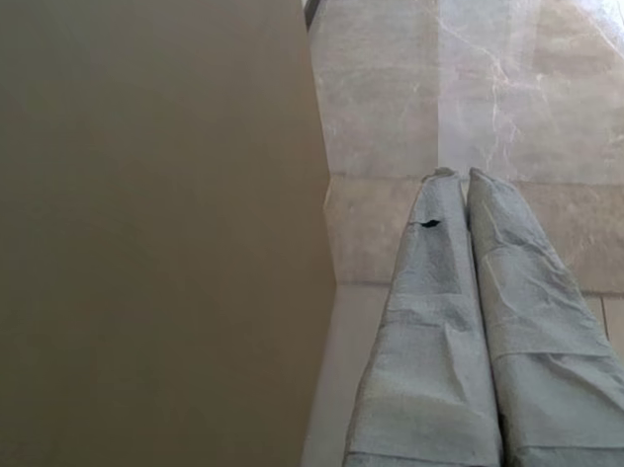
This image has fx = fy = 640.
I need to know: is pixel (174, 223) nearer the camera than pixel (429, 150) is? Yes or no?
Yes.

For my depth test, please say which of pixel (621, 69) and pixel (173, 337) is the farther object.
Pixel (621, 69).

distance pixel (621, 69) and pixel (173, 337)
Approx. 123.3 centimetres.

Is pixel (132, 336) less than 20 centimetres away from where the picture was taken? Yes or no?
No.

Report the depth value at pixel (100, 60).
Approx. 35.8 centimetres.

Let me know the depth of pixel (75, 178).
Approx. 34.1 centimetres.

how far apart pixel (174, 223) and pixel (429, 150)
Approx. 84.1 centimetres.

